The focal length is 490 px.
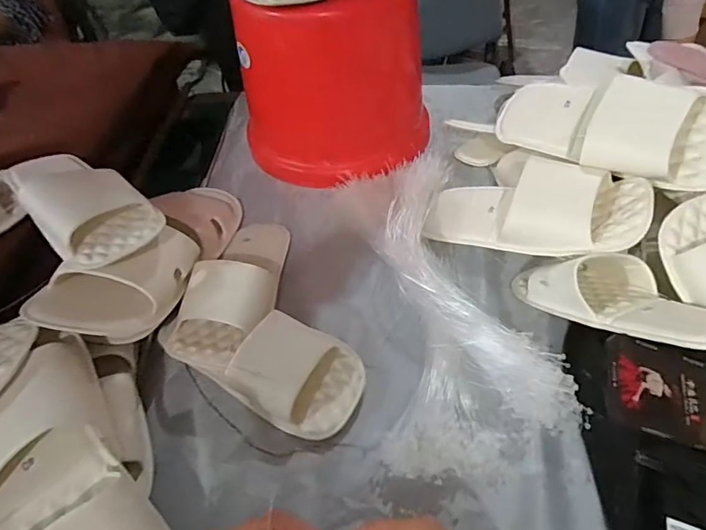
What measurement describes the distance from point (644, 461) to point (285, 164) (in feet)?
1.785

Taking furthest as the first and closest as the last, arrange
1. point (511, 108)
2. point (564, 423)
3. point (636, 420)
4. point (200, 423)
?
point (511, 108) > point (200, 423) > point (564, 423) > point (636, 420)

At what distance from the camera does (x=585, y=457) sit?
1.398 feet

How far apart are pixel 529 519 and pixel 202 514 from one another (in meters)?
0.270

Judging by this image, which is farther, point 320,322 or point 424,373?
point 320,322

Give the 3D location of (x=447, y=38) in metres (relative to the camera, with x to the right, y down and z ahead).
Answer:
(0.276, -0.661, 1.354)

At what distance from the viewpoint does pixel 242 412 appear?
48.6 centimetres

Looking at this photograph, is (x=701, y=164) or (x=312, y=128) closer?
(x=701, y=164)

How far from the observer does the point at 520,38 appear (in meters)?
2.485

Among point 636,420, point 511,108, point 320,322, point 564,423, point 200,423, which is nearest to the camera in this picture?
point 636,420

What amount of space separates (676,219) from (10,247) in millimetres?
687

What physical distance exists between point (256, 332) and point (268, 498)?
139 millimetres

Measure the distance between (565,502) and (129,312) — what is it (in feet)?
1.411

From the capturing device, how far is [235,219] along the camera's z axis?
0.663 metres

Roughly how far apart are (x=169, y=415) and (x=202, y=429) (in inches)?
1.50

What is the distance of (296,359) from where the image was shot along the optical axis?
1.526 feet

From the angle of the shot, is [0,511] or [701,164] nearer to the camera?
[0,511]

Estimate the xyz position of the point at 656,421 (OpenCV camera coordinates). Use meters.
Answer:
(0.241, 0.122, 0.384)

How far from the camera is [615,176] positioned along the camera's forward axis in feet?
1.723

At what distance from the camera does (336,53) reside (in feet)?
1.983

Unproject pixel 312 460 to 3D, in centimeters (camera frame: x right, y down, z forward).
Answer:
(-3.4, 17.0, 45.0)

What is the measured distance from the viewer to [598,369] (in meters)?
0.415

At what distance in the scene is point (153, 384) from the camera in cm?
52.0
